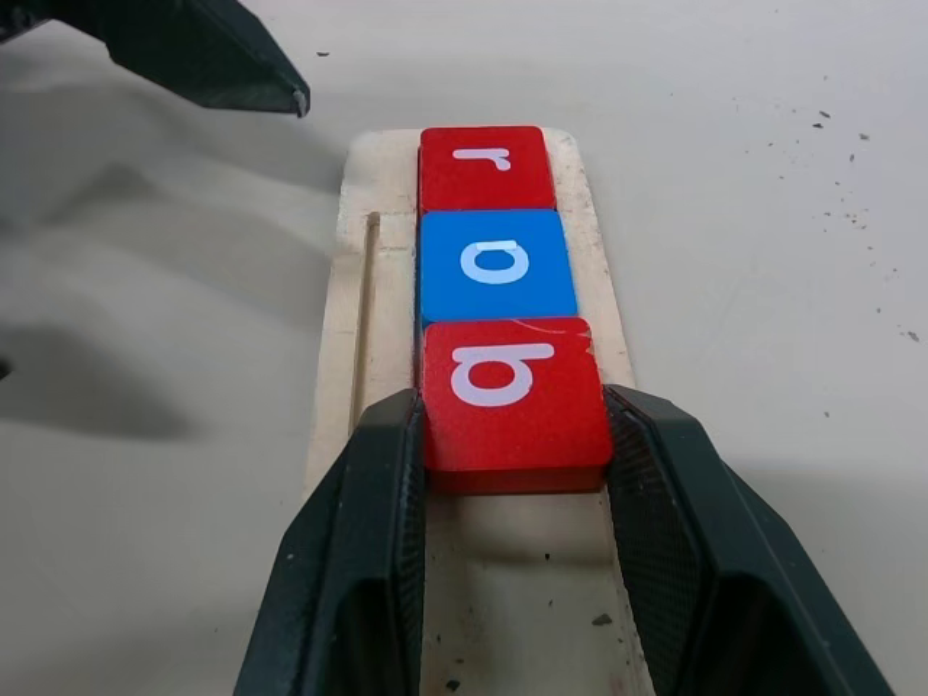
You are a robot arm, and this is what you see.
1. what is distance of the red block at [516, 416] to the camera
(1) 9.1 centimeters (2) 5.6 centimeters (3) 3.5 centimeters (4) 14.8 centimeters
1
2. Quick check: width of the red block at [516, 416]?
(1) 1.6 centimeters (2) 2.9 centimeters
2
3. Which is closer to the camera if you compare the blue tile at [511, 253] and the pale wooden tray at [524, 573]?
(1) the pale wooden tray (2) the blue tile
1
